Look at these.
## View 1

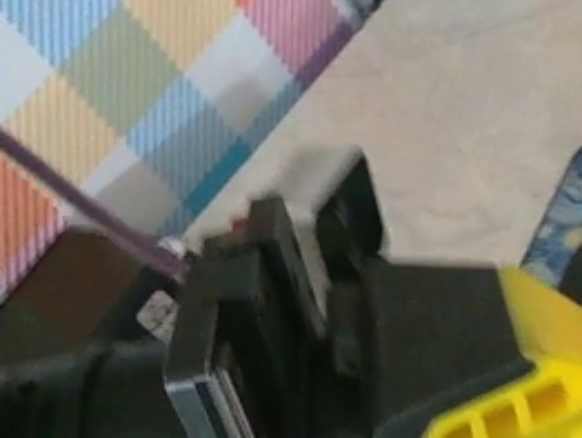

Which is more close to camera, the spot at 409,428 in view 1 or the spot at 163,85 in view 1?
the spot at 409,428 in view 1
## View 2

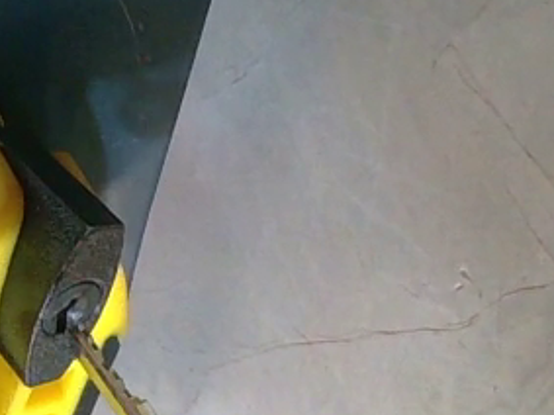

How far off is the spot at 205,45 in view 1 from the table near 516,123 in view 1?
~0.362 m
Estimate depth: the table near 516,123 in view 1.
~0.579 m
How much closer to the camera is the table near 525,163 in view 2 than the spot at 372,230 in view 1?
0.134 m
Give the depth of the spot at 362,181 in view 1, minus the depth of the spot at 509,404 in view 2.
0.117 m
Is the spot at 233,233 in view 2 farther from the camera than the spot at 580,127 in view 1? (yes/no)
no
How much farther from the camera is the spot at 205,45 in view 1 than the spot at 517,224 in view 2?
0.683 m
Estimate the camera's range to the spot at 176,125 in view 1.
~0.834 m
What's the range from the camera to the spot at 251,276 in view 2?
~0.238 m
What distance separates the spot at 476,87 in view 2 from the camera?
~0.161 m
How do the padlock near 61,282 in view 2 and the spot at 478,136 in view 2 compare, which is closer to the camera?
the padlock near 61,282 in view 2
